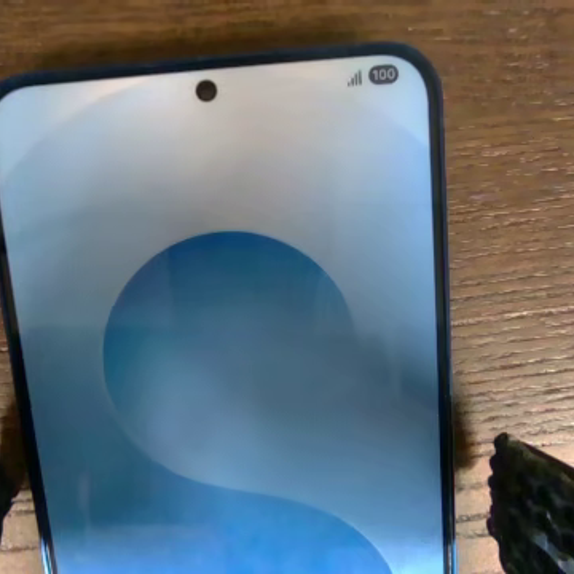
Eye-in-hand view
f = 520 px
[request] What is the two-direction offset between the gripper axis and the phone seen at (214, 188)? No need to be exact.
[reply] left by 0 in, up by 2 in
[request] Estimate the distance between the camera and the phone seen at (214, 188). No need to be exact.
[reply] about 3 in
